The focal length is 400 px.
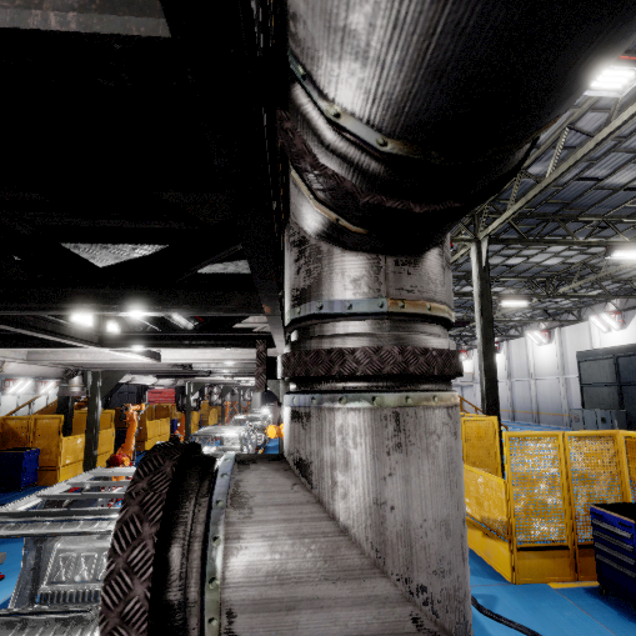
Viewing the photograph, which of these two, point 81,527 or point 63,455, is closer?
point 81,527

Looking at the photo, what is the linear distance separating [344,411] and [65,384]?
8850 millimetres

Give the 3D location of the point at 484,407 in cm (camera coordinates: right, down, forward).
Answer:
(541, 295, 1282)

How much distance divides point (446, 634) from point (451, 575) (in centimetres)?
12

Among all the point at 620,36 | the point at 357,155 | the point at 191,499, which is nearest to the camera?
the point at 620,36

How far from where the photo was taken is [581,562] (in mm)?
6009

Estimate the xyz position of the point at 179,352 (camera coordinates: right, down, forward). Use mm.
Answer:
(-2212, 573, 6415)

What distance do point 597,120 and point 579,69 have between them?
11.8 m

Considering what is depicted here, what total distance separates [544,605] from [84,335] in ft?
22.1

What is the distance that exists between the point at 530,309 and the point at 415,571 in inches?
1295

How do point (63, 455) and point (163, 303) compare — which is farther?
point (63, 455)

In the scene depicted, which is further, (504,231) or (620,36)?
(504,231)

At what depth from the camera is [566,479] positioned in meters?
6.26

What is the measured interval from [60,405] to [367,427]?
17880 millimetres

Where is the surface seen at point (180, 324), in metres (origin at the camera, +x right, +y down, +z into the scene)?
(-1.53, 0.08, 4.50)

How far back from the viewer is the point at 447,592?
89cm

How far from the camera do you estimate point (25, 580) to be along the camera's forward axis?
14.6 feet

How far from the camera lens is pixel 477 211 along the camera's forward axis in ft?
45.2

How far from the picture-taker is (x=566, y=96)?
52 cm

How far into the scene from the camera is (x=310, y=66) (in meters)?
0.57

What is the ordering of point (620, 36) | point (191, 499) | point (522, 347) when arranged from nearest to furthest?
point (620, 36) → point (191, 499) → point (522, 347)

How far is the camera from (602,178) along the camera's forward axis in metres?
12.0

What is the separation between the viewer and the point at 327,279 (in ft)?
3.32
